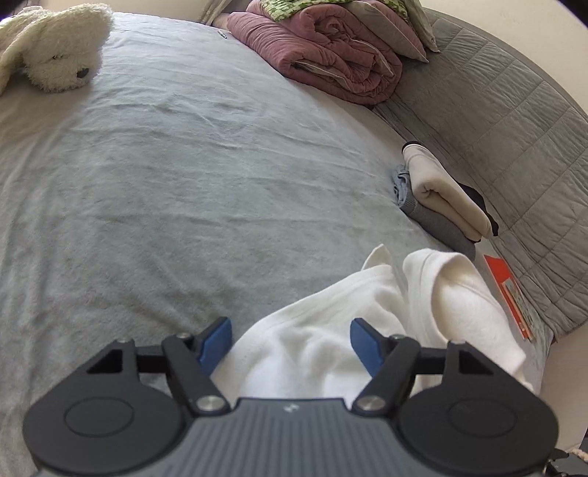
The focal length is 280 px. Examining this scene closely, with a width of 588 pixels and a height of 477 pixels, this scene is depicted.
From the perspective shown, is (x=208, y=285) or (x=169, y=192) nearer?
(x=208, y=285)

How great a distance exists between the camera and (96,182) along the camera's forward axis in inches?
6.26

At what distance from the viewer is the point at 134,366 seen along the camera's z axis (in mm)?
70

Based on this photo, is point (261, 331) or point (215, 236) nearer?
point (261, 331)

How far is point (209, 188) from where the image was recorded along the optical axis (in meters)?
0.218

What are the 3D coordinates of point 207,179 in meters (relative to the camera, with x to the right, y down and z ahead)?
(-0.072, -0.069, 0.223)

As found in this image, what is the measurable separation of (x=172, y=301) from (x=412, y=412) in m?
0.132

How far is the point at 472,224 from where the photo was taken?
0.404 m

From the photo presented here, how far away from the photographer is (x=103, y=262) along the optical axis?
132 mm

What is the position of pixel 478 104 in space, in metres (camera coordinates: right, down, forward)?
(0.647, -0.533, 0.667)

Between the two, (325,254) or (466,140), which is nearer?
(325,254)

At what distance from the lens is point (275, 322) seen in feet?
0.516

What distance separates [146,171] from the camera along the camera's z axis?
7.54 inches

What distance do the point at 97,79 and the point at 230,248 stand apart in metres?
0.322

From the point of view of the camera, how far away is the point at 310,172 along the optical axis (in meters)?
0.326

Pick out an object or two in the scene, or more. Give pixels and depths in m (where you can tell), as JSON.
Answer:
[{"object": "orange packet", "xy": [511, 293], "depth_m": 0.488}, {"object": "white plush dog", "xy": [55, 48]}, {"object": "rolled pink quilt", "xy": [330, 55], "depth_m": 0.667}, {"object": "grey bed sheet", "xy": [165, 176], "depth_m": 0.199}, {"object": "folded cream garment", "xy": [445, 194], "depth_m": 0.387}, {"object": "grey quilted cover", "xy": [515, 128]}]

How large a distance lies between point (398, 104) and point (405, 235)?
805 millimetres

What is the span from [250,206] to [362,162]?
29.9 cm
